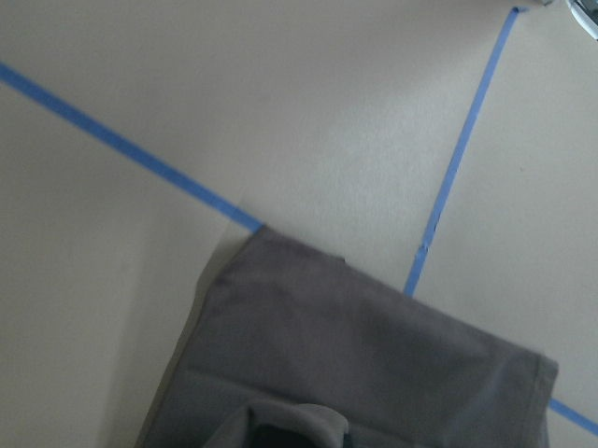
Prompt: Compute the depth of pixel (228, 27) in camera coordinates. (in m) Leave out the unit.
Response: 0.33

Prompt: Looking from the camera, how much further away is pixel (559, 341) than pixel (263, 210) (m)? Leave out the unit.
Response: 0.10

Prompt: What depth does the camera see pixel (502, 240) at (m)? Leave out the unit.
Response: 0.40

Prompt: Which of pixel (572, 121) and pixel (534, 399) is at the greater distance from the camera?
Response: pixel (572, 121)

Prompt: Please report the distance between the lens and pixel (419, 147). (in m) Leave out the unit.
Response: 0.38

